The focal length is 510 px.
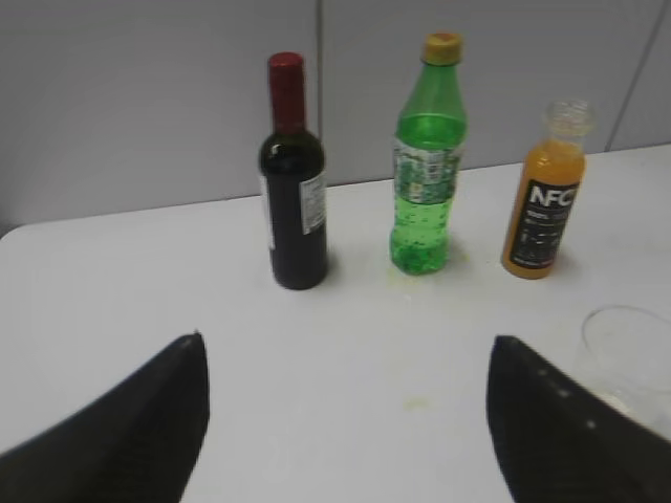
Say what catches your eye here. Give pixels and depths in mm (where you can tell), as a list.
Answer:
- green plastic bottle (429, 178): 470 mm
- transparent cup (629, 357)
- dark wine bottle (295, 200): 457 mm
- NFC orange juice (545, 200): 476 mm

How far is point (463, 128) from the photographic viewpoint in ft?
1.48

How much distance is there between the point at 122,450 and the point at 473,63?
625 millimetres

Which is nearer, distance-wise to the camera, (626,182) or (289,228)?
(289,228)

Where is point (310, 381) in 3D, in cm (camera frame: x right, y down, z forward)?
(-2.5, 13.1, 46.4)

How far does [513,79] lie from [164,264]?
0.48m

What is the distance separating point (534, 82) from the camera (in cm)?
65.2

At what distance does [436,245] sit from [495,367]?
1.411 feet

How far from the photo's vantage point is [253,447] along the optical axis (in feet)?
1.38

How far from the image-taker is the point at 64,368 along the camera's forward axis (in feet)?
1.59

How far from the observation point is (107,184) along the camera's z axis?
63.4 centimetres

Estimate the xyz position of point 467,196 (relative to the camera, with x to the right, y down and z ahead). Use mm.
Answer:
(167, -53, 670)

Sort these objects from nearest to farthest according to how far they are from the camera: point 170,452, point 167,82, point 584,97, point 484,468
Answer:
point 170,452, point 484,468, point 167,82, point 584,97

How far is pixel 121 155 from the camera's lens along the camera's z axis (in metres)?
0.61

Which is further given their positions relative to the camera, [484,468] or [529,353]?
[484,468]

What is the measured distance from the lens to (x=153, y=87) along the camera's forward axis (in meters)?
0.57

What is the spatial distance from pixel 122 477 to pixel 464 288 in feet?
1.63

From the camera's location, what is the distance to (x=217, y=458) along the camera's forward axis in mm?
414
